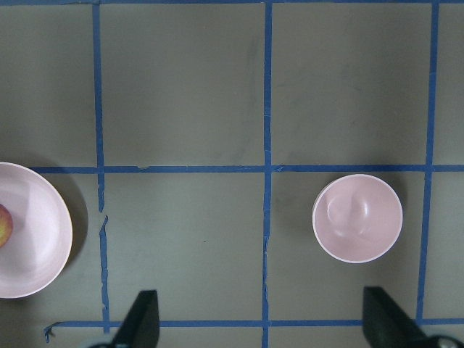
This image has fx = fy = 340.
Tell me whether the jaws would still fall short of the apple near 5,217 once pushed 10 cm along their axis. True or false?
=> True.
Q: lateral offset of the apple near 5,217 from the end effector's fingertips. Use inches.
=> 13.0 in to the left.
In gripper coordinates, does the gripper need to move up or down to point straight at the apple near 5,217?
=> Down.
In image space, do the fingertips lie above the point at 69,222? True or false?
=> False.
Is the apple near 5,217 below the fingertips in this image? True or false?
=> False.
